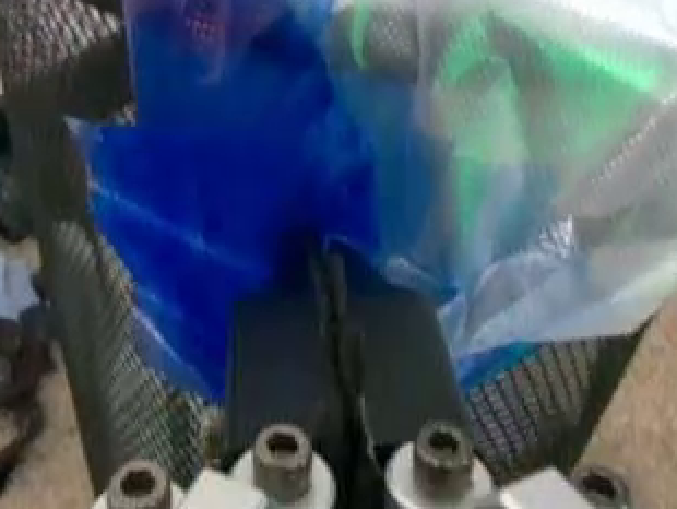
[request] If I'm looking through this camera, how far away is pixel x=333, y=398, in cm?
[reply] 9.8 centimeters.
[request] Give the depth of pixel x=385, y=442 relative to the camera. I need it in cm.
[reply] 8.9 centimeters.
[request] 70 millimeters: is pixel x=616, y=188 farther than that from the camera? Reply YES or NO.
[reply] YES.
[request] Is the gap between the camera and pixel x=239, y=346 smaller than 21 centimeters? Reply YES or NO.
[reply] YES.
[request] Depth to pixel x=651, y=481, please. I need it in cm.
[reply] 41.3 centimeters.
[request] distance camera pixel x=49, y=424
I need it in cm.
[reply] 38.5 centimeters.
